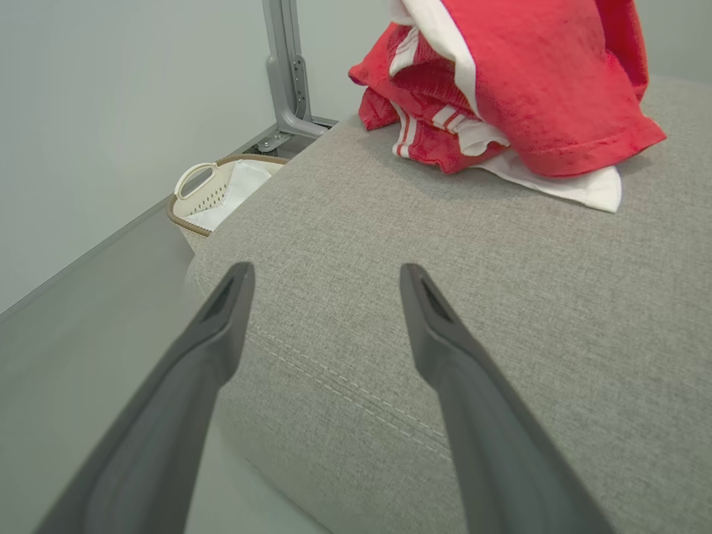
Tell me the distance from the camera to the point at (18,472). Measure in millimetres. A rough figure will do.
383 millimetres
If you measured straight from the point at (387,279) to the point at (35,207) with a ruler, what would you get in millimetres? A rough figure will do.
623 millimetres
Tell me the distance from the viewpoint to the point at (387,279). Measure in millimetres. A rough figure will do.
212 millimetres
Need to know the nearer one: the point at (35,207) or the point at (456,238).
the point at (456,238)
